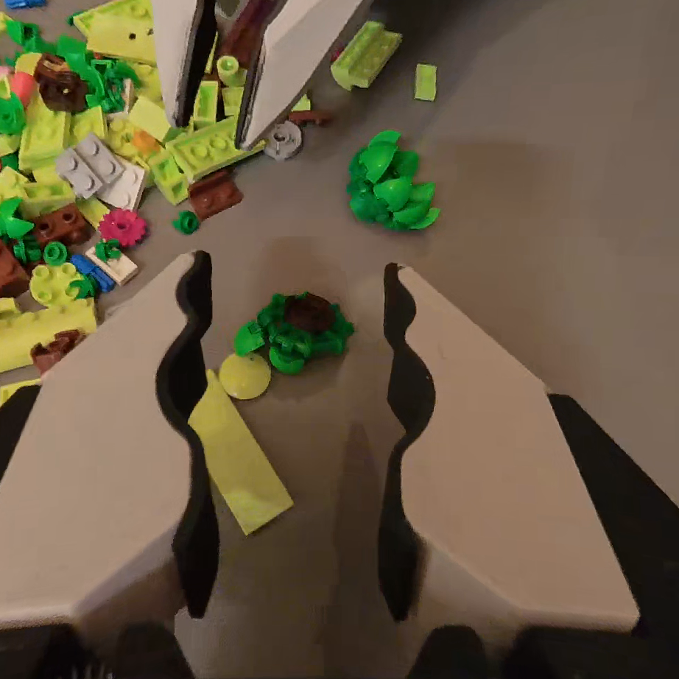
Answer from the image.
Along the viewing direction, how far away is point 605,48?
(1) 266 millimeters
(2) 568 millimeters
(1) 266 millimeters
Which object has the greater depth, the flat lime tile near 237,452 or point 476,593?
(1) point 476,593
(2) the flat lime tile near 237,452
(2) the flat lime tile near 237,452
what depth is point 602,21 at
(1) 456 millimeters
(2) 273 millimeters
(2) 273 millimeters
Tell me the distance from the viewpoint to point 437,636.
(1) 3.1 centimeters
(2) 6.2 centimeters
(2) 6.2 centimeters
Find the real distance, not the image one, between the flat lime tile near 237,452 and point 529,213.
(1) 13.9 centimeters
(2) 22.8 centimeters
(1) 13.9 centimeters
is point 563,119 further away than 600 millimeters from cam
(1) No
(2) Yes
(1) No
